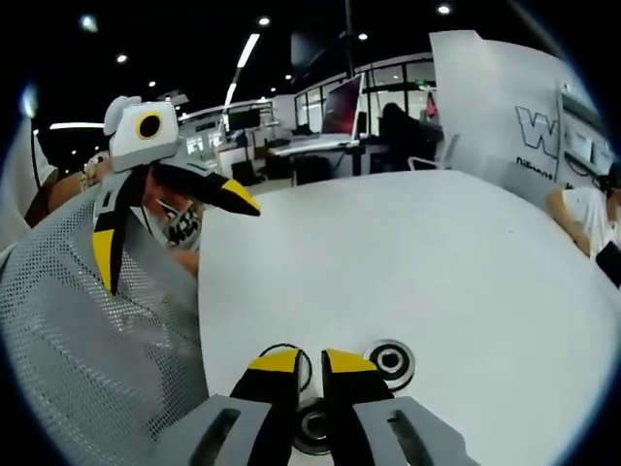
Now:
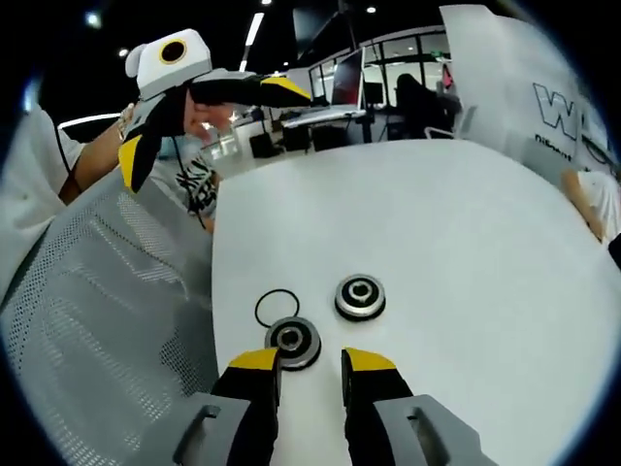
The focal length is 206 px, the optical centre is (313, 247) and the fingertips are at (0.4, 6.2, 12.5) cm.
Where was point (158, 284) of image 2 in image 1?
[138, 335]
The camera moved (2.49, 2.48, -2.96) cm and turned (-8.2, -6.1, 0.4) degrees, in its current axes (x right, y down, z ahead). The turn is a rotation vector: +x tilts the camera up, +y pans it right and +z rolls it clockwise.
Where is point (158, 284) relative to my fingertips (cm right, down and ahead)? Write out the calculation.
Match in image 1: (138, 335)
Lens distortion: too large to triangulate
Depth by eye ≈ 17.5 cm
Right of the camera ≈ -16.8 cm
Down from the camera ≈ 4.1 cm
Offset = (right, down, depth) - fingertips = (-16.8, 4.1, 17.5) - (0.4, 6.2, 12.5) = (-17.2, -2.1, 5.0) cm
Between the fingers? no
